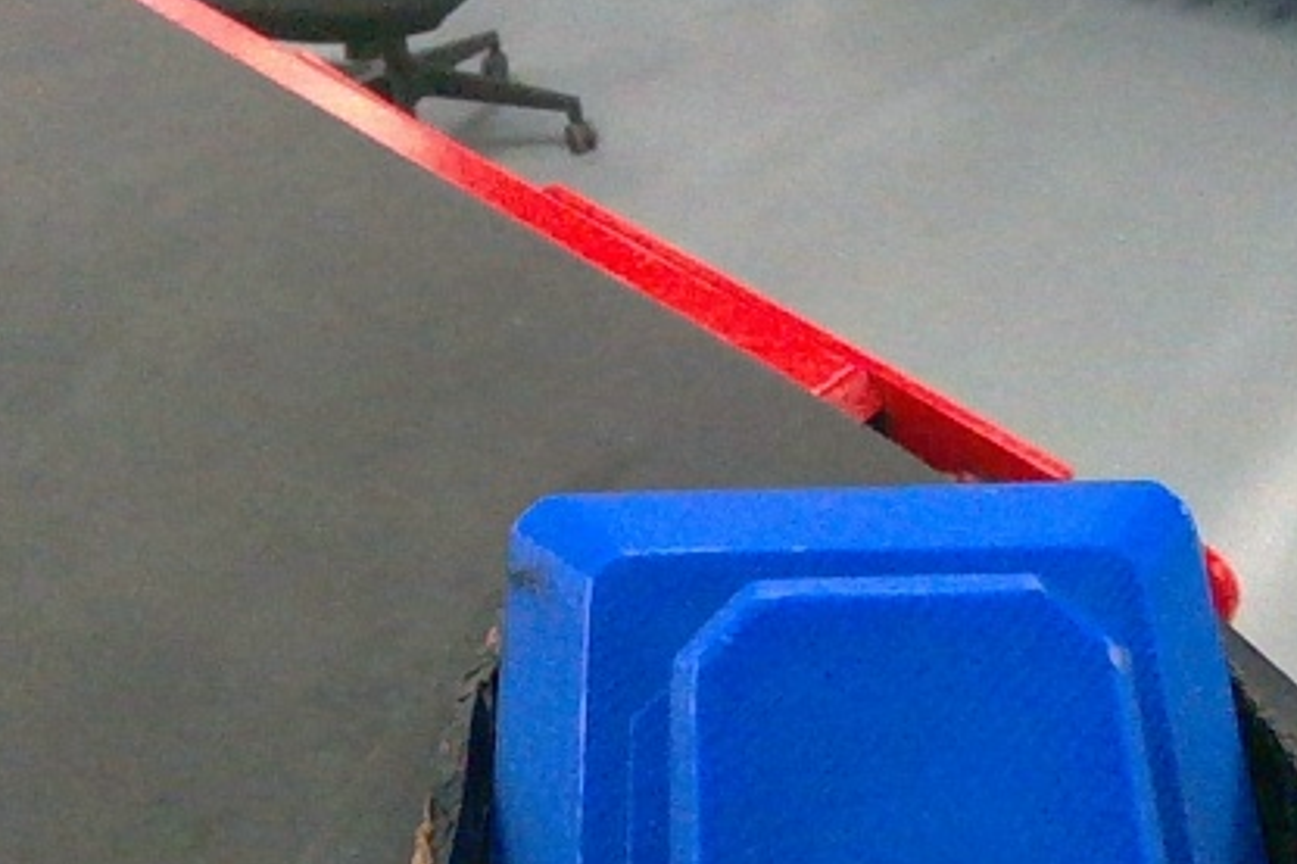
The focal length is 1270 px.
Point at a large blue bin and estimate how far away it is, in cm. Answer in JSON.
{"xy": [874, 771], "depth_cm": 7.1}
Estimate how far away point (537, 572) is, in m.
0.078
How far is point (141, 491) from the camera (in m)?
0.517
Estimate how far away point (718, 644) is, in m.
0.074
